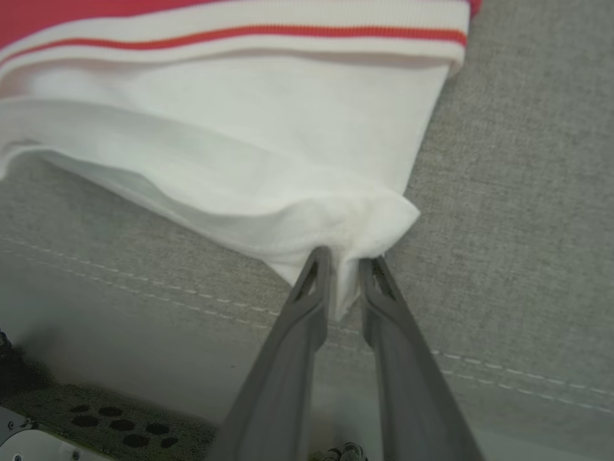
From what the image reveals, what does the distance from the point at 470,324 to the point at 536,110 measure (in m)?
0.07

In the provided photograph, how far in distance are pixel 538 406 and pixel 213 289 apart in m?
0.12

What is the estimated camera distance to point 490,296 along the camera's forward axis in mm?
101

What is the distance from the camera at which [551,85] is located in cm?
9.1

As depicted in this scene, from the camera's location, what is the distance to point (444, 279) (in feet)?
0.34

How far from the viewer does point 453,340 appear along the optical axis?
0.10 m

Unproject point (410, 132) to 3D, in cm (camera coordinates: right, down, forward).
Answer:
(3.2, -3.1, 9.6)

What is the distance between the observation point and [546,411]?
10.1 centimetres

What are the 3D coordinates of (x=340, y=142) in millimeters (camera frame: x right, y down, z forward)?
(11, -28, 99)

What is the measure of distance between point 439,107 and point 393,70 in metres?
0.02

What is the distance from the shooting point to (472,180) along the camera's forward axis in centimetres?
9.7

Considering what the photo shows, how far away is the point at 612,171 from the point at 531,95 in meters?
0.03

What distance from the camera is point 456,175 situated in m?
0.10

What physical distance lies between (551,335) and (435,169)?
2.66 inches

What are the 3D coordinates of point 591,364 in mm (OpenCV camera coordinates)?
(96, 45, 96)

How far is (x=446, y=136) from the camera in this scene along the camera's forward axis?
9.6 cm

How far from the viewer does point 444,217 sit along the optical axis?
10.1 centimetres

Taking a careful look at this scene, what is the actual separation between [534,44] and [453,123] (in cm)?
3.6
